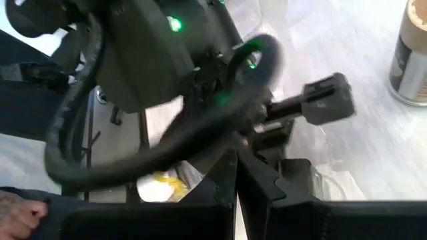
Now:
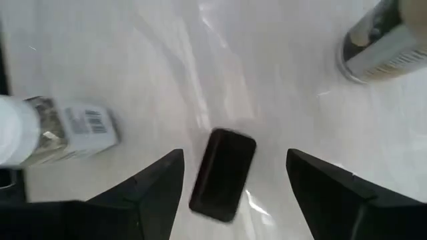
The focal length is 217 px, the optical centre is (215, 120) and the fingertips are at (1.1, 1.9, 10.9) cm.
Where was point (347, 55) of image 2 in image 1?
[395, 86]
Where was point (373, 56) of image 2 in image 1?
[413, 79]
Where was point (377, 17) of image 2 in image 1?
[397, 52]
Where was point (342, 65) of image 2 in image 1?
[397, 95]
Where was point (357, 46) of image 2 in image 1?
[398, 76]
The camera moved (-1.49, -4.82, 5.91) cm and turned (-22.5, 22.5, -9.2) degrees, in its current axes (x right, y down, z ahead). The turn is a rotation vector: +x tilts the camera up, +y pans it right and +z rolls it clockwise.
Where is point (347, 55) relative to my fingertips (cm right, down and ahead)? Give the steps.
Same point in image 1: (395, 86)
Lens distortion: small
Without the rotation = (395, 86) rotated by (22.5, -22.5, 9.2) degrees = (302, 28)
Parallax in x = 302 - 347 = -45 px
Pixels from centre = 302 - 215 = 87 px
Depth = (focal length * move right - pixels from centre * move ahead) / parallax = (217 * (-1.49) - 87 * 5.91) / (-45) = (-323.33 - 514.17) / (-45) = -837.5 / (-45) = 18.6 cm
Right of the camera ~ 11.4 cm
Down from the camera ~ -5.7 cm
Offset = (right, down, depth) - fingertips = (11.4, -5.7, 18.6) - (1.1, 1.9, 10.9) = (10.3, -7.6, 7.7) cm
Would closing now pinch that exact spot? no
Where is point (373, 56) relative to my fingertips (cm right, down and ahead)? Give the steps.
Same point in image 1: (413, 79)
Lens distortion: small
Without the rotation = (413, 79) rotated by (22.5, -22.5, 9.2) degrees = (316, 25)
Parallax in x = 316 - 373 = -57 px
Pixels from centre = 316 - 215 = 101 px
Depth = (focal length * move right - pixels from centre * move ahead) / parallax = (217 * (-1.49) - 101 * 5.91) / (-57) = (-323.33 - 596.91) / (-57) = -920.24 / (-57) = 16.1 cm
Right of the camera ~ 11.9 cm
Down from the camera ~ -4.9 cm
Offset = (right, down, depth) - fingertips = (11.9, -4.9, 16.1) - (1.1, 1.9, 10.9) = (10.8, -6.8, 5.2) cm
Would closing now pinch that exact spot? no
